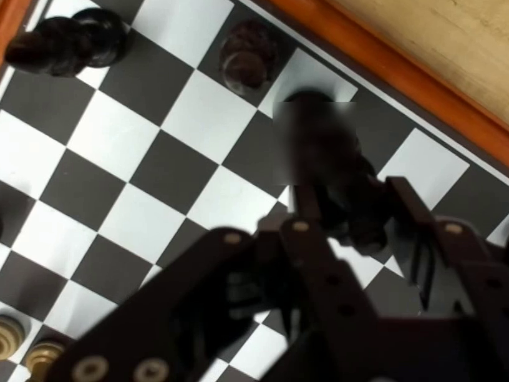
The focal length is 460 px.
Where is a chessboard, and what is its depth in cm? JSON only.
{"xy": [115, 161], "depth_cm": 26.3}
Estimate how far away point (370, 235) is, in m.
0.147
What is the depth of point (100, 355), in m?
0.080
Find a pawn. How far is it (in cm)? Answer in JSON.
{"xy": [78, 42], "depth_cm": 19.1}
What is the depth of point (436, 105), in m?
0.254
